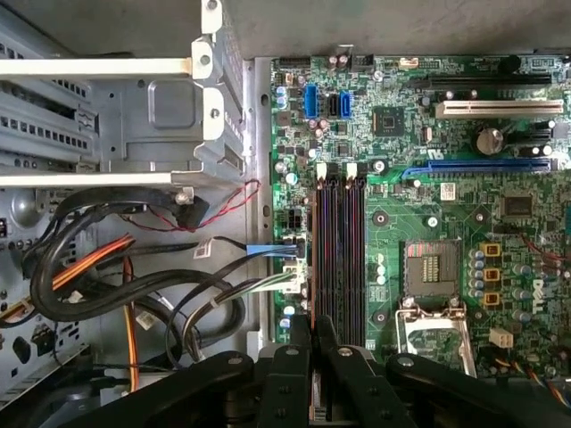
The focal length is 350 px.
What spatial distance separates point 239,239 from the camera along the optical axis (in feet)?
0.907

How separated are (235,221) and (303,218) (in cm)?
5.5

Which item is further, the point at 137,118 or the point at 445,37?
the point at 137,118

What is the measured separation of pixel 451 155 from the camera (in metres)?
0.264

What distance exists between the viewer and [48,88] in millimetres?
211

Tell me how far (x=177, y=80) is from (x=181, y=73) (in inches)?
6.60

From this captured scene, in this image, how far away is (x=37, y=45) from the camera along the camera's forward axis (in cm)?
20.6

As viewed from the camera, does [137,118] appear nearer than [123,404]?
No

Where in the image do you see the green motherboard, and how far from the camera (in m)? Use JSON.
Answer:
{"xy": [464, 160], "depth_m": 0.259}

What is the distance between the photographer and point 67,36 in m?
0.221

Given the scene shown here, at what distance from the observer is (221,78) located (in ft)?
0.552

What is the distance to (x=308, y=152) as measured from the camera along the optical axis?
261 mm

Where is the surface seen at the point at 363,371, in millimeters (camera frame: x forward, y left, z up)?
(100, -22, -44)

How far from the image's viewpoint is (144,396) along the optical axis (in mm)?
84

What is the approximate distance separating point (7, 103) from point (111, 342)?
18.6 cm

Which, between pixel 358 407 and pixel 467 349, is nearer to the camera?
pixel 358 407

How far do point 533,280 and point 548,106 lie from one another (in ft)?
0.426

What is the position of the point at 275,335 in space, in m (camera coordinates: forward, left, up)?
(0.265, 0.008, -0.089)
